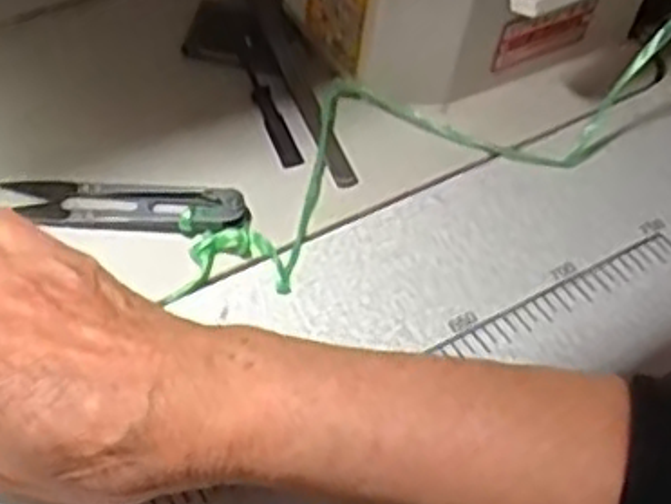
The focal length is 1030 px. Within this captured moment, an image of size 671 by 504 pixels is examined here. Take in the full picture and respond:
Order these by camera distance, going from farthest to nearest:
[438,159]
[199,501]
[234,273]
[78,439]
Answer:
[438,159] → [234,273] → [199,501] → [78,439]

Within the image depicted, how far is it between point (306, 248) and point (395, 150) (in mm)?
67

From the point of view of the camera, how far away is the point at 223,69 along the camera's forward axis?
0.457m

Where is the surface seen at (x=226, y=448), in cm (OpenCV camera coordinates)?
(-3.3, 5.9, 30.8)

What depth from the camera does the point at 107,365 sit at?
1.036 feet

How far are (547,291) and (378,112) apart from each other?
0.359 feet

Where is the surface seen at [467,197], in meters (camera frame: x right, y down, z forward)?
(0.054, -0.022, 0.427)

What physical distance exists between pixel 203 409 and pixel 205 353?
0.065 ft

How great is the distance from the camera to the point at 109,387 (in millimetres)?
311

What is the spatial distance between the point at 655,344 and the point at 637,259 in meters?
0.035

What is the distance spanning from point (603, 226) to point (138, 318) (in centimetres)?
19.7

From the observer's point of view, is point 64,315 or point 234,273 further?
point 234,273

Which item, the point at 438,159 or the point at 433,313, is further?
the point at 438,159

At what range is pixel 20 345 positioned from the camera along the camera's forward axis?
1.020ft

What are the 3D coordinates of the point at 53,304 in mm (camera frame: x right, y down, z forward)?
(-90, 17, 326)

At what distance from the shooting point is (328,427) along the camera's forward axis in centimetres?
30.8

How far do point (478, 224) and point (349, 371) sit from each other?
124mm

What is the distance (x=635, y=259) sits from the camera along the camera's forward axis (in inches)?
16.38

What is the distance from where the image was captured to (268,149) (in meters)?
0.433

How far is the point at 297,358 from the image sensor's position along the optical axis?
12.67 inches

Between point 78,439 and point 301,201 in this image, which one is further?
point 301,201

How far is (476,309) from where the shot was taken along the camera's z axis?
1.297ft

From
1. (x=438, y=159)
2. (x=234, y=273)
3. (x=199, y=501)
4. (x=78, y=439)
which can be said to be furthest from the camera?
(x=438, y=159)
